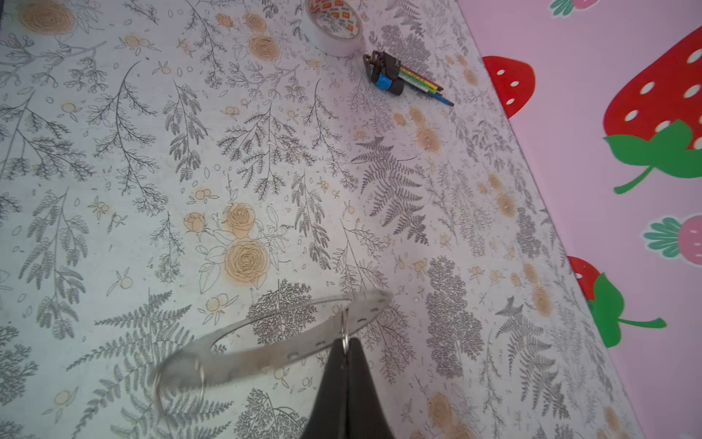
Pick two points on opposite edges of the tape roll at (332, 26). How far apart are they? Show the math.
Physical span ≈ 9.4 cm
Opposite edges: (301, 28), (362, 28)
Span in pixels = 362 − 301 = 61 px
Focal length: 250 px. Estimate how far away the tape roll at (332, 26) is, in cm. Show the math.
Distance = focal length × physical span ÷ span in pixels = 250 × 9.4 ÷ 61 = 38.5 cm
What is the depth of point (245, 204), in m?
0.253
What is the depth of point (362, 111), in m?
0.355
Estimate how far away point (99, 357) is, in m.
0.179
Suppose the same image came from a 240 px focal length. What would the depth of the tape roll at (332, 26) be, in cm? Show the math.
Distance = focal length × physical span ÷ span in pixels = 240 × 9.4 ÷ 61 = 37.0 cm
